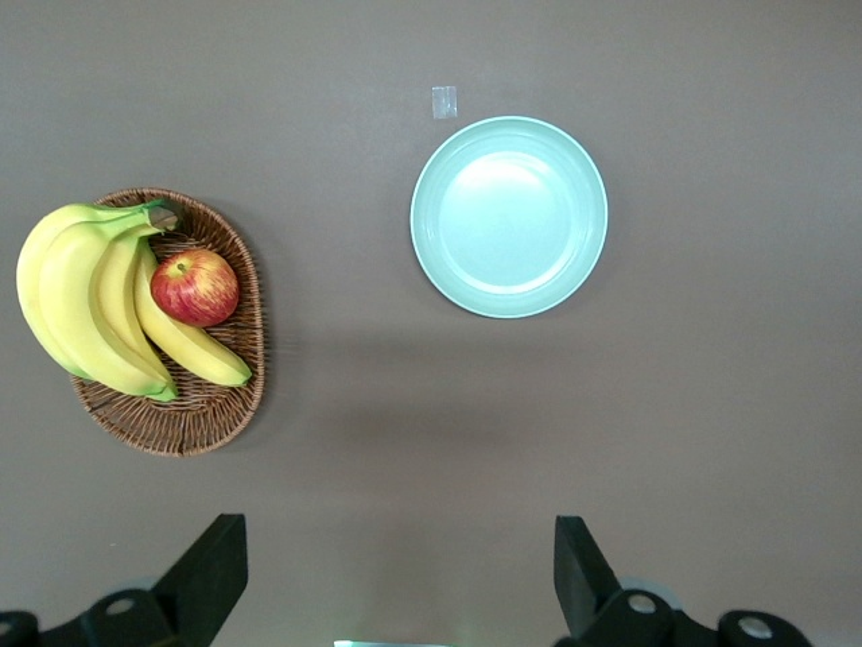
Prompt: Where is the pale mint plate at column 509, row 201 left-right relative to the gripper fingers, and how far?
1: right 3.4 in
2: left 3.4 in
Response: 1

Prompt: lateral/vertical alignment correction for the red apple
1: right 8.5 in / down 2.9 in
2: left 8.5 in / down 2.9 in
3: right 8.5 in / up 2.9 in
4: left 8.5 in / up 2.9 in
Response: 4

Prompt: Tool tip moves 32 in along its heading. Still short of the red apple afterwards?
1: Yes
2: No
Response: 2

Prompt: What vertical correction in the tool frame aligns the tool tip with the pale mint plate?
1: up 6.3 in
2: down 6.3 in
Response: 1

Prompt: Looking at this photo, what's the depth of the pale mint plate?
1: 4.8 in
2: 44.0 in
3: 21.1 in
4: 10.1 in
Response: 3

